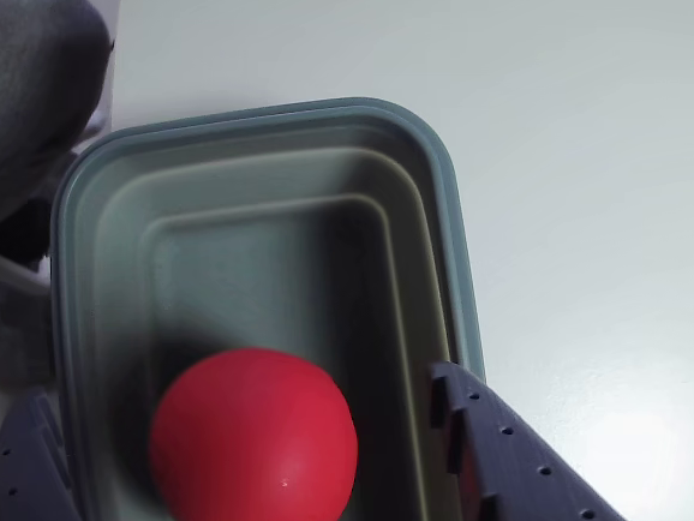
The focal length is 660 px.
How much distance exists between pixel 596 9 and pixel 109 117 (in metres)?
0.24

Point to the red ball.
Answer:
[253,445]

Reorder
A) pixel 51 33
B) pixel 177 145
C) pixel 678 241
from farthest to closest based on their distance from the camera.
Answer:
pixel 51 33 > pixel 678 241 > pixel 177 145

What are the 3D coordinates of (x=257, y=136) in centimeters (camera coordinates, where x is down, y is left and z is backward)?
(-3.7, 2.7, -19.4)

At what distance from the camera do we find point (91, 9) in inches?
19.57

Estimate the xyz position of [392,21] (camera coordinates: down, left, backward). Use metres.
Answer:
(-0.111, -0.020, -0.289)

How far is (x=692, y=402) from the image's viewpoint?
23.1 cm

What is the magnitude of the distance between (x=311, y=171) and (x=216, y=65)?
3.96 inches

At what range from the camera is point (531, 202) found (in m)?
0.26

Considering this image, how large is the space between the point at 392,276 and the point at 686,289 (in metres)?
0.13

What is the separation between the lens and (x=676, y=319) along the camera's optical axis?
0.795ft

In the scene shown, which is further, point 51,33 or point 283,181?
point 51,33

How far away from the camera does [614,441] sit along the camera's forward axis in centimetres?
23.0

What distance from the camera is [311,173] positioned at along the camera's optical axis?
0.715 feet

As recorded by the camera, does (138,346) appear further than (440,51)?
No

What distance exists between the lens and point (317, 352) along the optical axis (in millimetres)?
235

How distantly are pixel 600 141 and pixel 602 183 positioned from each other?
21 mm

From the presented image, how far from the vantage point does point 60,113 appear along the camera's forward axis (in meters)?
0.52
